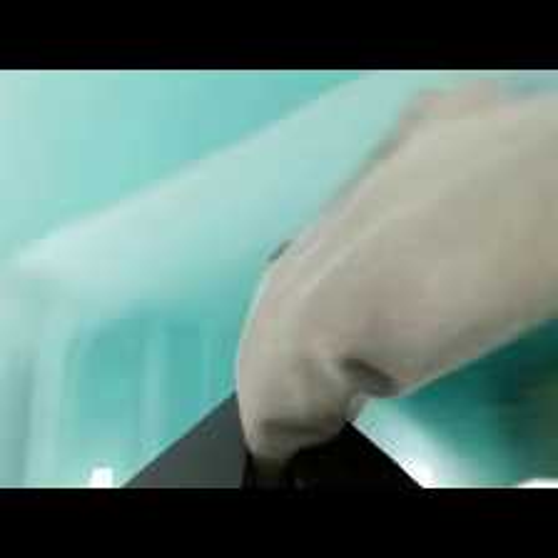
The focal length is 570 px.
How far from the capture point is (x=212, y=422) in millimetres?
135

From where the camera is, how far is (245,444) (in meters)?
0.126

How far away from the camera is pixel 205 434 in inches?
4.99

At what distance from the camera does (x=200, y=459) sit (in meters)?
0.114
